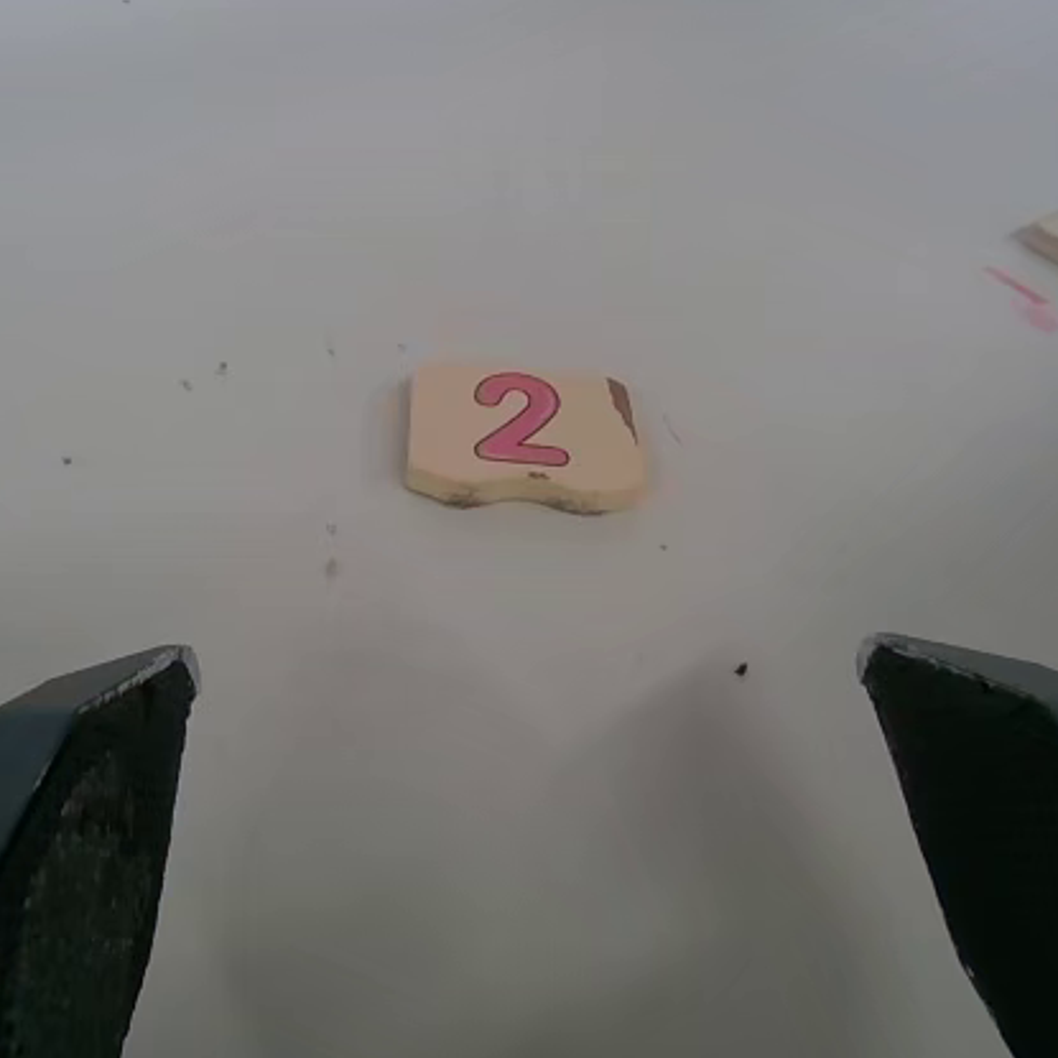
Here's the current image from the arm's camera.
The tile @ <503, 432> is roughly 36 mm across.
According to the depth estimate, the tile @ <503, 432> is 156 mm from the camera.
